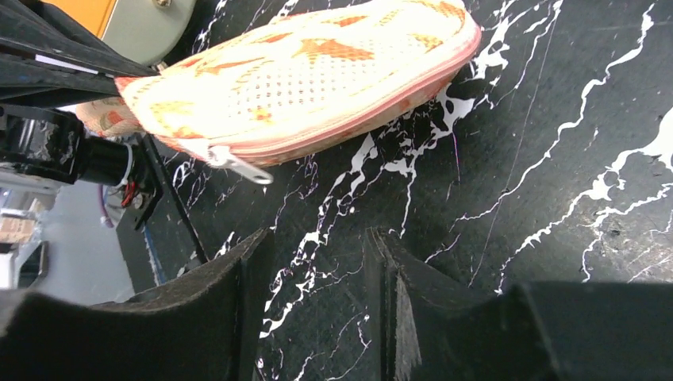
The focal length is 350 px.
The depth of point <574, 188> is 16.8 cm.
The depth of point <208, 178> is 36.6 cm.
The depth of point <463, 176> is 20.2 cm.
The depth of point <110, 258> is 47.6 cm.
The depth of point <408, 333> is 7.6 cm.
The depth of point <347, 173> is 25.5 cm.
